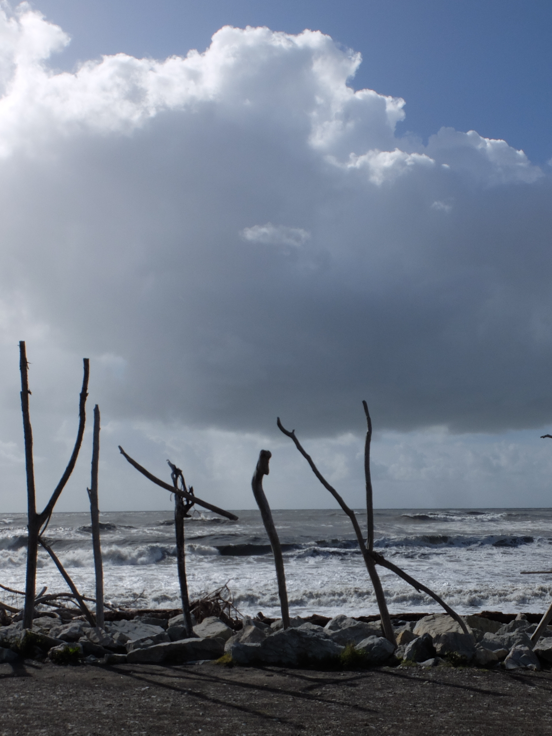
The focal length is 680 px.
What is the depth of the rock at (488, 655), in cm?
739.8
